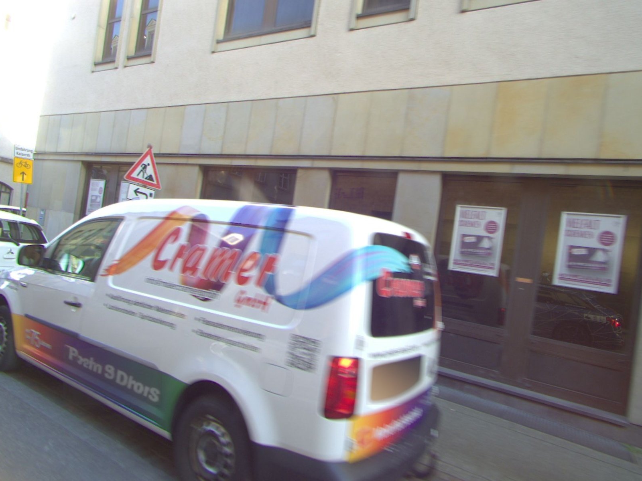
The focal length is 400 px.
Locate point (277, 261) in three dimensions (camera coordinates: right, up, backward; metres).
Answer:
(-0.25, -0.12, -2.34)

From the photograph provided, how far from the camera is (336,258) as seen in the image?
2.17 m

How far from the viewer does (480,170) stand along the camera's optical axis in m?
5.06

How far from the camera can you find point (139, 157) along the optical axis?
8.77 meters

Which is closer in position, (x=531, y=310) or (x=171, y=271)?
(x=171, y=271)

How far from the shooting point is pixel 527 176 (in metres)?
4.90

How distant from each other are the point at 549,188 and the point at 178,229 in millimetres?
4271

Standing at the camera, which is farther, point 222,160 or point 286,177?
point 222,160

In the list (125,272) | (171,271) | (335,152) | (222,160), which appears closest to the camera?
(171,271)

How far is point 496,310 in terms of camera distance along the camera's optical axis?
496 centimetres

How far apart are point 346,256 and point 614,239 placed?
391 cm

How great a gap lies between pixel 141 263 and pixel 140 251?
0.35ft

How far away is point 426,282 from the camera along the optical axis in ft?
8.32

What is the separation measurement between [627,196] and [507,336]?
2.07 m

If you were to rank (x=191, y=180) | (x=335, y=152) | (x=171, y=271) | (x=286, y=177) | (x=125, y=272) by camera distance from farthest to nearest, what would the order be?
(x=191, y=180) > (x=286, y=177) > (x=335, y=152) > (x=125, y=272) > (x=171, y=271)

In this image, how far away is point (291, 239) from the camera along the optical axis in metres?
2.38

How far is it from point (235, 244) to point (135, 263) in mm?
942

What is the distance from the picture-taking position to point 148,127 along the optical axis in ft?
29.3

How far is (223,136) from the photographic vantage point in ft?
25.1

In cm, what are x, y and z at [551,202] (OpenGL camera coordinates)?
(288, 46, -479)

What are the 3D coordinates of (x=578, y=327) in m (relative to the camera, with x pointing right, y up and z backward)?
(3.02, -0.98, -4.45)

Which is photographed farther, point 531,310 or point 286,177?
point 286,177

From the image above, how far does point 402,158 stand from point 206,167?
13.7 ft
